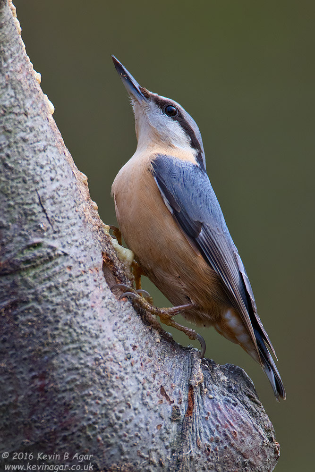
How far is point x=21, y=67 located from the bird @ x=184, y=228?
That's roughly 8.7 centimetres.
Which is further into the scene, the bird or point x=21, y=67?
That would be the bird.
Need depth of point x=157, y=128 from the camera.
About 27.9 centimetres.
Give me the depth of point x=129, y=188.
Looks like 24.8 centimetres.
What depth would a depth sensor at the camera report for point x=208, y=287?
About 24.4 centimetres from the camera.
